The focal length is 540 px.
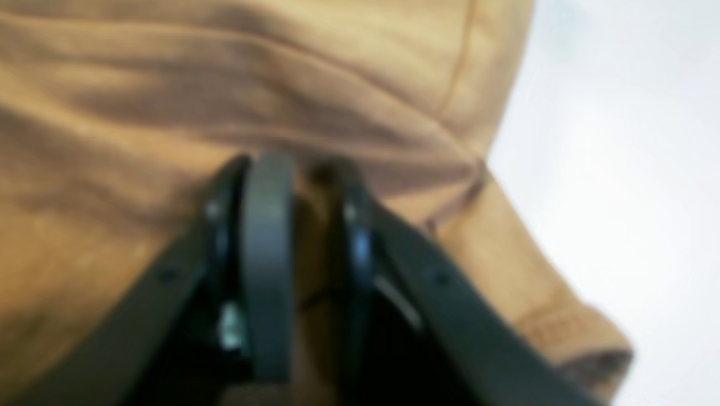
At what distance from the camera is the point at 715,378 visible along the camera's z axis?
142 mm

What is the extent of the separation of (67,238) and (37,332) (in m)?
0.019

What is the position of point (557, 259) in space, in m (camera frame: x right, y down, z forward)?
(0.049, 0.015, 0.140)

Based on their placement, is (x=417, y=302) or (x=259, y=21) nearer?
(x=417, y=302)

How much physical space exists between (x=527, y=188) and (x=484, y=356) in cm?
8.6

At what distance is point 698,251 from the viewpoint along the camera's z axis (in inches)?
6.09

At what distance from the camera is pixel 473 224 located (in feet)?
0.399

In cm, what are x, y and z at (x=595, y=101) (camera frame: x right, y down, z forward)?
(6.7, -2.9, 16.3)

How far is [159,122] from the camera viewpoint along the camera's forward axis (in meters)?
0.114

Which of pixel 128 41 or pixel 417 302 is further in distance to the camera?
pixel 128 41

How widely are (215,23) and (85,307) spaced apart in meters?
0.066

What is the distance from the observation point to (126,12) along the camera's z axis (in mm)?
116

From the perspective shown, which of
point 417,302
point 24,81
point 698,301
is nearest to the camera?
point 417,302

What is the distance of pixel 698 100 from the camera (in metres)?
0.176

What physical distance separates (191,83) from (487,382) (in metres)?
0.088

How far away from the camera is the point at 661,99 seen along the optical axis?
0.171 metres

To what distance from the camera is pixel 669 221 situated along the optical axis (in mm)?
155

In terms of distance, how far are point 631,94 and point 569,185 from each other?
0.134ft

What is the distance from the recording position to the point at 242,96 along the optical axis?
118 millimetres

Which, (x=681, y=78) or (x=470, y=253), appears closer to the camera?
(x=470, y=253)

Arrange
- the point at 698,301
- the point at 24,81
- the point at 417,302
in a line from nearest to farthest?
1. the point at 417,302
2. the point at 24,81
3. the point at 698,301

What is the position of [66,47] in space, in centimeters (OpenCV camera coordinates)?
(-6.4, -3.4, 11.2)

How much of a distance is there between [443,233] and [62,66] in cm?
9.0
